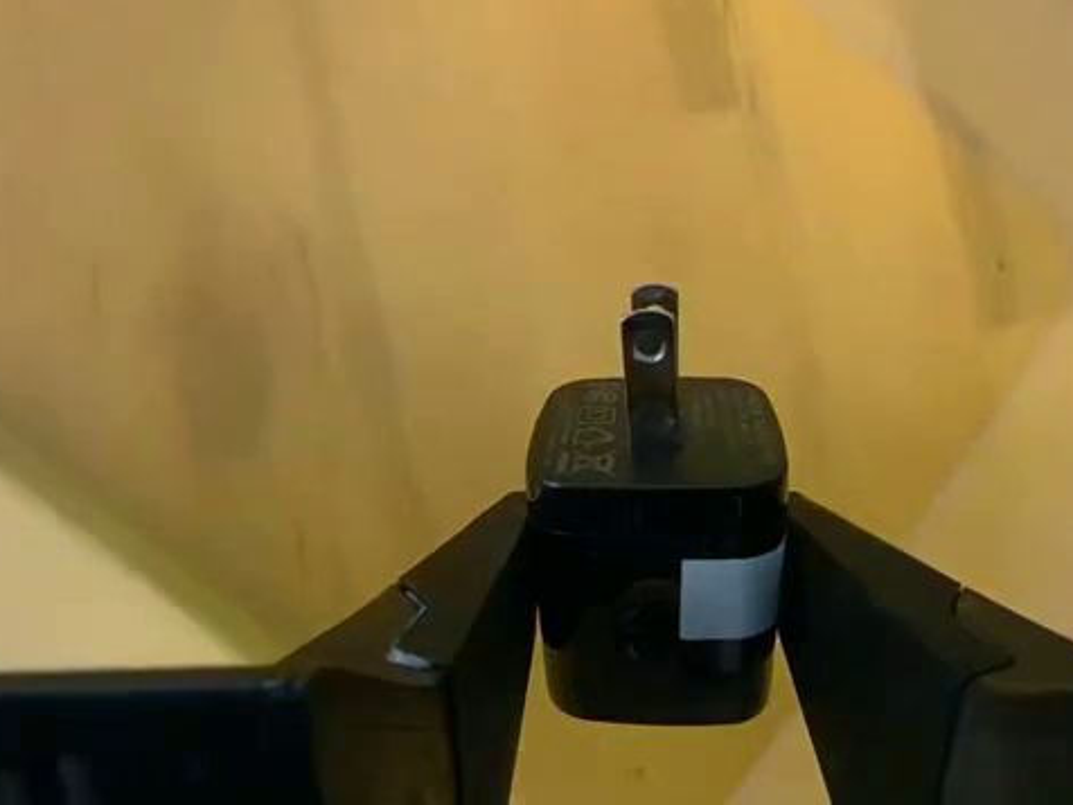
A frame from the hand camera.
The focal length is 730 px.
Measure the width of the black plug adapter from the image.
3.1 cm wide.

What's the camera depth reading for the black plug adapter?
9.3 cm from the camera.

